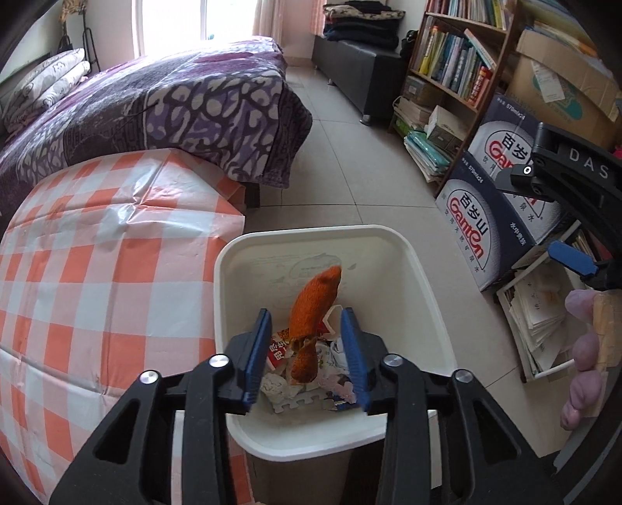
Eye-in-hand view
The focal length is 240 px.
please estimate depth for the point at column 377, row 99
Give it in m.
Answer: About 0.884 m.
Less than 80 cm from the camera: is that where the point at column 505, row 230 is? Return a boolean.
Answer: True
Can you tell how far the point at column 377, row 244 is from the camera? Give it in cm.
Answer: The camera is 29.3 cm from the point at column 377, row 244.
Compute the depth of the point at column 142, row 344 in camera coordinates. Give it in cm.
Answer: It's roughly 17.4 cm from the lens.
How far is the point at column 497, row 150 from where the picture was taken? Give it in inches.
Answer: The depth is 17.6 in.
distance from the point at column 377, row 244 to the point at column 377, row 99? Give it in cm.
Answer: About 94.7 cm, straight-line.
